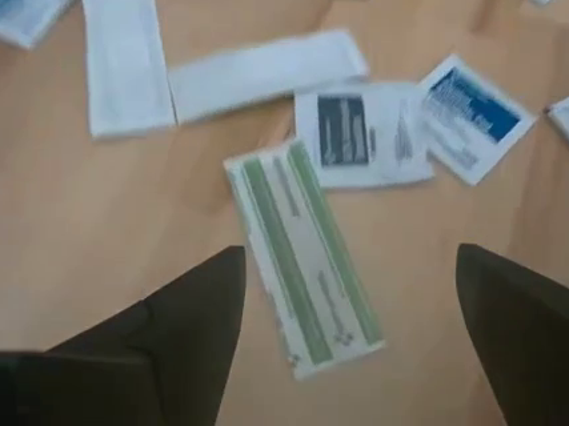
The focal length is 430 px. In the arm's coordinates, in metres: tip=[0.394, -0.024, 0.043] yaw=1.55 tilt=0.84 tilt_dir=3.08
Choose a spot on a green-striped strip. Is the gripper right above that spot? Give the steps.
Green-striped strip: pixel (305, 273)
Where the gripper would land: (335, 306)
Offset right in the picture ≈ -0.011 m
Offset up in the picture ≈ 0.012 m
Picture right, in the arm's axes = (cos(yaw), sin(yaw)) = (cos(1.55), sin(1.55)) = (0.021, 1.000)
Picture up, in the arm's axes = (-sin(yaw), cos(yaw)) = (-1.000, 0.021)
Move = offset right × picture right + offset up × picture up = -0.011 × (0.021, 1.000) + 0.012 × (-1.000, 0.021) = (-0.012, -0.011) m
New position = tip + move = (0.394, -0.024) + (-0.012, -0.011) = (0.382, -0.035) m
Distance to move = √((-0.012)² + (-0.011)²) = 0.016 m
Lined up (within 0.02 m)? 0.016 < 0.02, so yes
